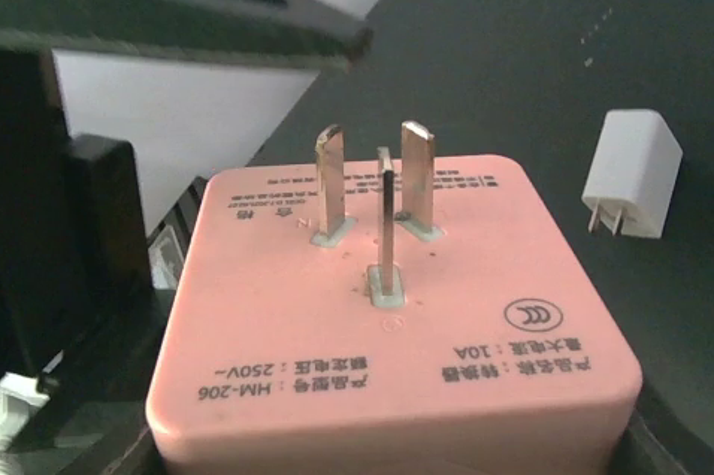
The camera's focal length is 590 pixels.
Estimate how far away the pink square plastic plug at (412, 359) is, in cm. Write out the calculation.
Actual size ≈ 5.9 cm
Edges: (159, 359), (637, 359)
Size in pixels = 637 − 159 = 478 px
Distance = focal length × actual size ÷ size in pixels = 590 × 5.9 ÷ 478 = 7.3 cm
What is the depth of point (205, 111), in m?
0.659
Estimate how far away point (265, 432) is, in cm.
6.5
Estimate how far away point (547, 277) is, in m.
0.083
